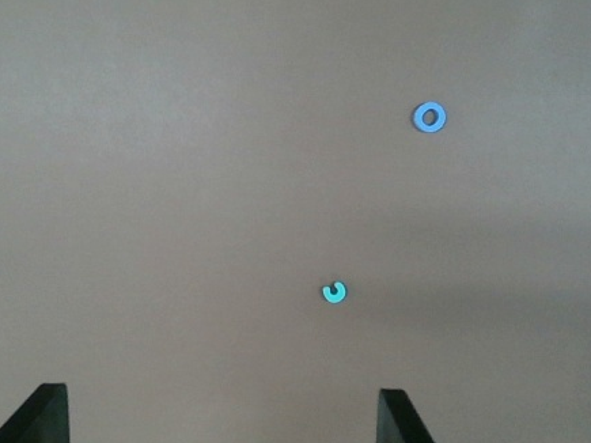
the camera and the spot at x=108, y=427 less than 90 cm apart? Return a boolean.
true

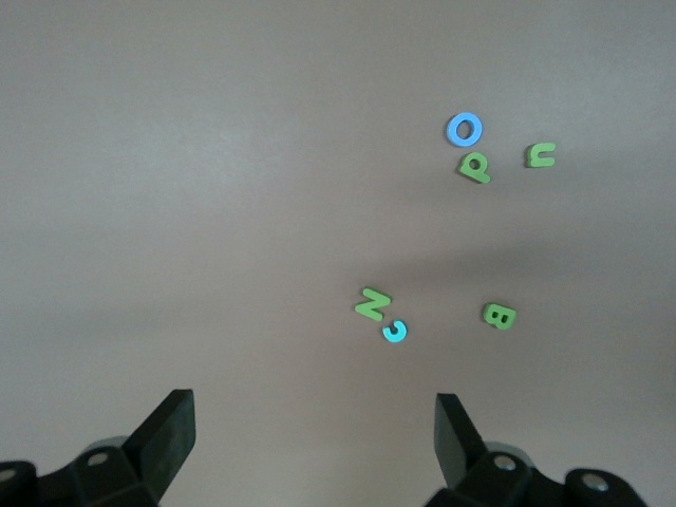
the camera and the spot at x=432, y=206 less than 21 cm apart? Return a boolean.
false

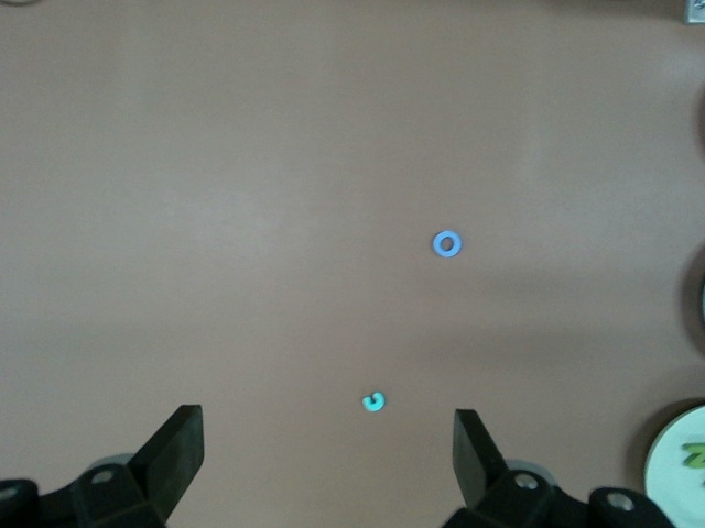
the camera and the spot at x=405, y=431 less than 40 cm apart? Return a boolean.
false

